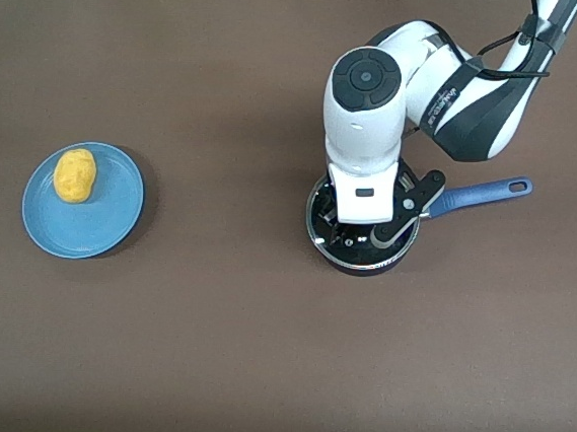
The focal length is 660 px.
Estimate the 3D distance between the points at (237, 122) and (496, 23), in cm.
50.2
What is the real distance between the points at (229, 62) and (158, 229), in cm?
32.6
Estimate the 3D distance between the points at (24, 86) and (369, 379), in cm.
78.5
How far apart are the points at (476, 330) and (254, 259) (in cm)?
37.0
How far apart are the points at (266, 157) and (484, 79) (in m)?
0.532
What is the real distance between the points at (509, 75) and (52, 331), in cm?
79.9
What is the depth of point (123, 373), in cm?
101.3
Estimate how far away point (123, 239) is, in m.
1.076
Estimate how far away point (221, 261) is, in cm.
107.1
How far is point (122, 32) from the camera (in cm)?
120.4
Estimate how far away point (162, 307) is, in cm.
104.7
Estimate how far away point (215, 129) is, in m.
1.144
